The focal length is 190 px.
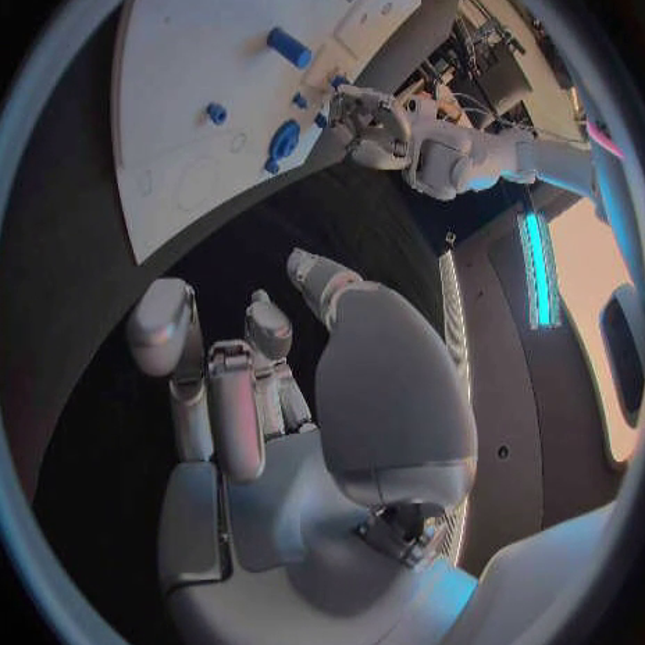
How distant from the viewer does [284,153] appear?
0.839 ft

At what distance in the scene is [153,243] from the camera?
161mm

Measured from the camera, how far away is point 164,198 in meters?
0.14

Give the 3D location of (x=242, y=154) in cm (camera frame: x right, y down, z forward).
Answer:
(-10.7, -18.3, 20.3)

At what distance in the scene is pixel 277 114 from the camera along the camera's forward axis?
0.19 m

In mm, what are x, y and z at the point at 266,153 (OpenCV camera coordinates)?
(-88, -215, 245)

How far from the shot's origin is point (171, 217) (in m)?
0.17

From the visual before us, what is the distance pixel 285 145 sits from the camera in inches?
9.65

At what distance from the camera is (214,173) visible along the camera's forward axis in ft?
0.60

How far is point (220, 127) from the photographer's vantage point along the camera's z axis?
0.448 ft

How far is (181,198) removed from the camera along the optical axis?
16.1cm
